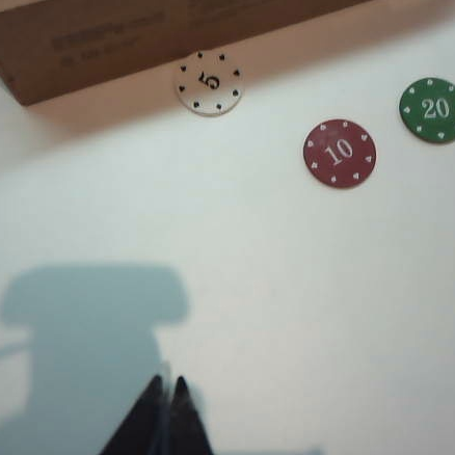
What would you say the width of the dark red chip at (341, 153) is? Roughly is fine.
=> 4 cm
How far is it from the dark red chip at (341, 153) over to the white chip at (208, 83)? Roughly is fine.
=> 8 cm
How far away does the white chip at (208, 83) sit from the point where this was shot? Roughly is fine.
=> 26 cm
